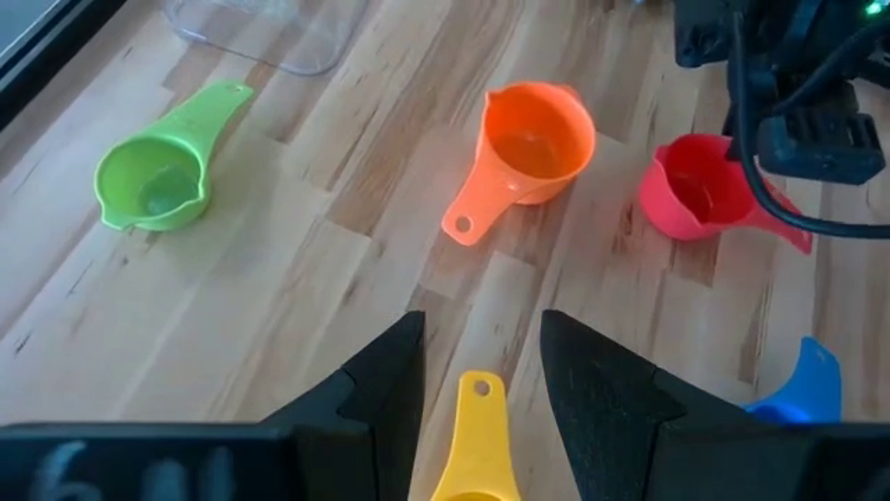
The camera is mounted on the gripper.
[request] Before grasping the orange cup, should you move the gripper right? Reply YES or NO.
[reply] YES
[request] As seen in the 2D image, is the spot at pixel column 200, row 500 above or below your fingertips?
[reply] below
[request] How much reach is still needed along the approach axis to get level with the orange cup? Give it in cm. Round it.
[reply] 29
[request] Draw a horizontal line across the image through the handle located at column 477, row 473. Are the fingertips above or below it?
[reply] above
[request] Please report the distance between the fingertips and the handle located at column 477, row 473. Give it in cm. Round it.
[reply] 18
